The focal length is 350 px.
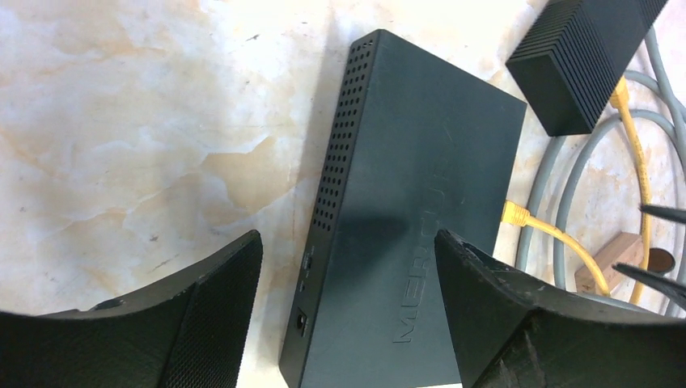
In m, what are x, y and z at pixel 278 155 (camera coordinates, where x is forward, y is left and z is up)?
(0.154, 0.031, 0.017)

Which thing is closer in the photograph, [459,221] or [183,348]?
[183,348]

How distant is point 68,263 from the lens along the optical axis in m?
0.122

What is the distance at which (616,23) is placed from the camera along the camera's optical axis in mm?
217

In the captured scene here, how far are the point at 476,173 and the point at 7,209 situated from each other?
0.189 meters

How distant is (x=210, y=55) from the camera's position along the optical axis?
0.136 metres

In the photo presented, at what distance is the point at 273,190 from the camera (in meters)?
0.154

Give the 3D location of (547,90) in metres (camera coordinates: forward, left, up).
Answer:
(0.209, -0.120, 0.063)

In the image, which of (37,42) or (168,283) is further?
(37,42)

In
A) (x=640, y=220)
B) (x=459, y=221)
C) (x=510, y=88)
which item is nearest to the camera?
(x=459, y=221)

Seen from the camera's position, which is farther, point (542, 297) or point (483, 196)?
point (483, 196)

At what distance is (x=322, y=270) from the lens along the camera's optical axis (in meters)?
0.144

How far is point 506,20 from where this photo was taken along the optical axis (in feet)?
0.686

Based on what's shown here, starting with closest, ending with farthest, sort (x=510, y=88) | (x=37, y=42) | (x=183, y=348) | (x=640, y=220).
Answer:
(x=183, y=348) → (x=37, y=42) → (x=510, y=88) → (x=640, y=220)

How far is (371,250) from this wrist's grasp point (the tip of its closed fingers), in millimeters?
12

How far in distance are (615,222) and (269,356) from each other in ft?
1.003

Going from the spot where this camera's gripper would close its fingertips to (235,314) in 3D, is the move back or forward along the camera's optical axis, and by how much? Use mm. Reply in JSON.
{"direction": "back", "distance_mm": 36}

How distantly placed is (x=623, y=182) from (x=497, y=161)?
19.5 centimetres

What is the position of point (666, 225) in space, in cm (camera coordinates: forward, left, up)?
(34.8, -32.1, -3.1)

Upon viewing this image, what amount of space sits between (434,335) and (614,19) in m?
0.222

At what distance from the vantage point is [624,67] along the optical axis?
227mm

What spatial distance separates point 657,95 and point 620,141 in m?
0.064

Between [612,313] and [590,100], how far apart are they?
0.195 metres

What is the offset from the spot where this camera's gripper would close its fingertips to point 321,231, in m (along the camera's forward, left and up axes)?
(0.002, 0.012, 0.003)

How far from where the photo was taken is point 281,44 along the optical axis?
5.84 inches

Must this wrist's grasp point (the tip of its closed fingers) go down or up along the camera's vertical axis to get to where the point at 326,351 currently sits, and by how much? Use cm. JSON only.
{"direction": "down", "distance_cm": 4.7}

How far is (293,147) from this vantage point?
0.156m
